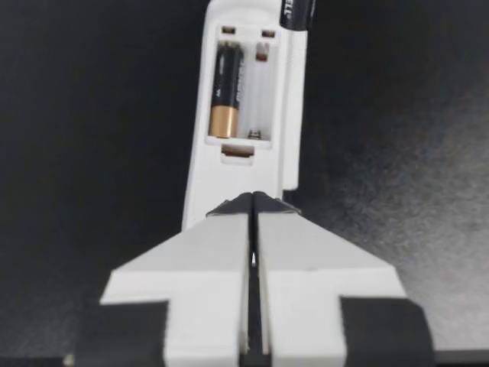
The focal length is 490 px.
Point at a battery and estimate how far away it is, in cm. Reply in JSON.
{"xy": [230, 60], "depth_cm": 23.3}
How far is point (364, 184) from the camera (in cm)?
24.8
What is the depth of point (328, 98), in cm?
25.7
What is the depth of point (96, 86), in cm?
25.6
